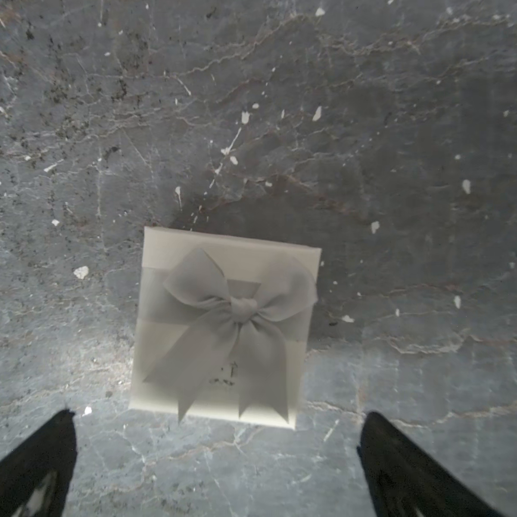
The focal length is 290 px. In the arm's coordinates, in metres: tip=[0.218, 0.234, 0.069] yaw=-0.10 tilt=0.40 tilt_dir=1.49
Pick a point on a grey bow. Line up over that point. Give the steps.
Grey bow: pixel (234, 329)
Going straight down, the gripper lands at: (225, 381)
Offset right in the picture ≈ 0.003 m
Offset up in the picture ≈ 0.022 m
Picture right, in the arm's axes = (cos(yaw), sin(yaw)) = (cos(-0.10), sin(-0.10)) = (0.995, -0.100)
Picture up, in the arm's axes = (-sin(yaw), cos(yaw)) = (0.100, 0.995)
Move = offset right * picture right + offset up * picture up = 0.003 * (0.995, -0.100) + 0.022 * (0.100, 0.995) = (0.005, 0.022) m
Goal = tip + move = (0.218, 0.234) + (0.005, 0.022) = (0.223, 0.256) m
Distance to move = sqrt(0.005^2 + 0.022^2) = 0.023 m
Lined up to begin with (within 0.02 m)? 0.023 >= 0.02, so no
